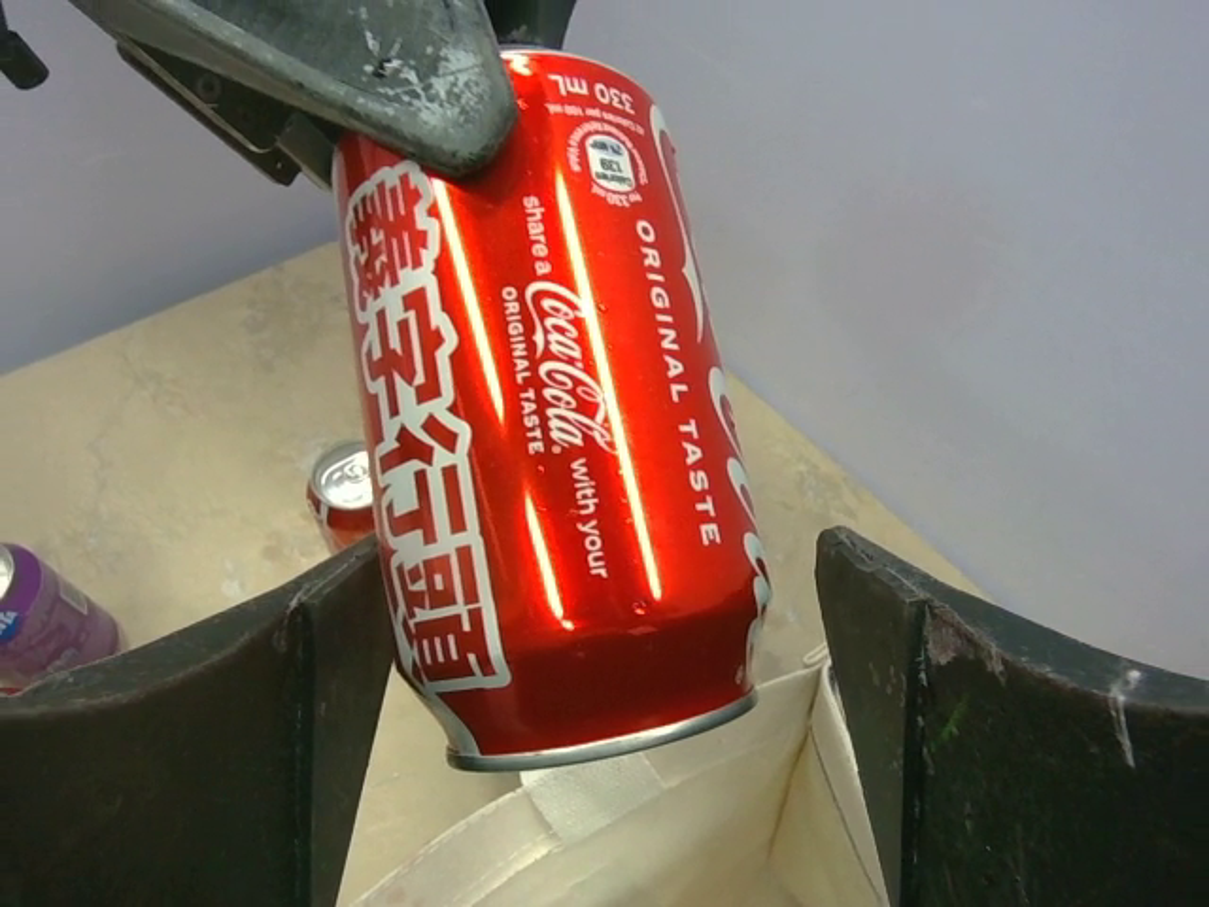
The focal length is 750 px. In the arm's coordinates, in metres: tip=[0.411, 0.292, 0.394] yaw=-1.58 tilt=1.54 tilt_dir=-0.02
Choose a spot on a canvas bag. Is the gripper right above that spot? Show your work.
Canvas bag: at (741, 813)
Going straight down, the gripper lands at: (611, 542)
Error right in the picture ~ 0.063 m
Error up in the picture ~ -0.018 m
Picture right, in the arm's axes = (cos(yaw), sin(yaw)) = (cos(-1.58), sin(-1.58)) = (-0.009, -1.000)
Picture up, in the arm's axes = (-sin(yaw), cos(yaw)) = (1.000, -0.009)
Move = error right * picture right + error up * picture up = 0.063 * (-0.009, -1.000) + (-0.018) * (1.000, -0.009) = (-0.019, -0.063) m
Target = tip + move = (0.411, 0.292) + (-0.019, -0.063) = (0.392, 0.229) m
Length of the move = sqrt((-0.019)**2 + (-0.063)**2) = 0.066 m
Lined up (within 0.02 m)? 0.066 >= 0.02, so no
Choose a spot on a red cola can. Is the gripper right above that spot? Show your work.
Red cola can: at (573, 556)
Going straight down, the gripper lands at: (611, 542)
Error right in the picture ~ -0.010 m
Error up in the picture ~ -0.026 m
Picture right, in the arm's axes = (cos(yaw), sin(yaw)) = (cos(-1.58), sin(-1.58)) = (-0.009, -1.000)
Picture up, in the arm's axes = (-sin(yaw), cos(yaw)) = (1.000, -0.009)
Move = error right * picture right + error up * picture up = -0.010 * (-0.009, -1.000) + (-0.026) * (1.000, -0.009) = (-0.026, 0.010) m
Target = tip + move = (0.411, 0.292) + (-0.026, 0.010) = (0.385, 0.302) m
Length of the move = sqrt((-0.026)**2 + 0.010**2) = 0.028 m
Lined up (within 0.02 m)? 0.028 >= 0.02, so no
